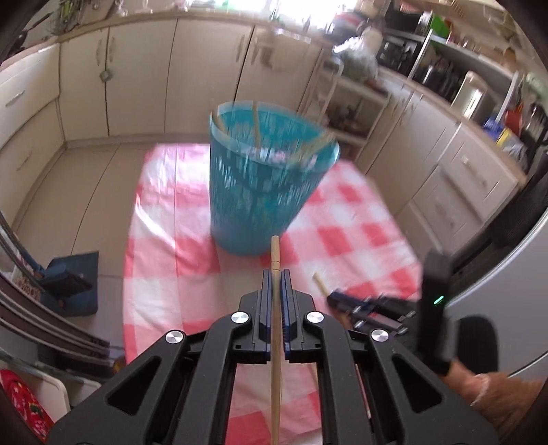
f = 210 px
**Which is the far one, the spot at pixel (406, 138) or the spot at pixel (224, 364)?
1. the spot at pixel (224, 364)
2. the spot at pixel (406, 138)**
2

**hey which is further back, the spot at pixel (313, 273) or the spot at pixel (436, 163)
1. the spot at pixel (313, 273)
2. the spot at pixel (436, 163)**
2

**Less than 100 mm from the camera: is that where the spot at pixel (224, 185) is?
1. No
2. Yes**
1

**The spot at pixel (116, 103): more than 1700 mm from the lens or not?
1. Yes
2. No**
2

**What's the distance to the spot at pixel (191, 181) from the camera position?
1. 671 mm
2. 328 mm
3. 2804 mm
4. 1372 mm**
2

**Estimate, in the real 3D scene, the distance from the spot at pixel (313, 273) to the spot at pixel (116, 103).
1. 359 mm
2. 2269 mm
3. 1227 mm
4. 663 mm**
3

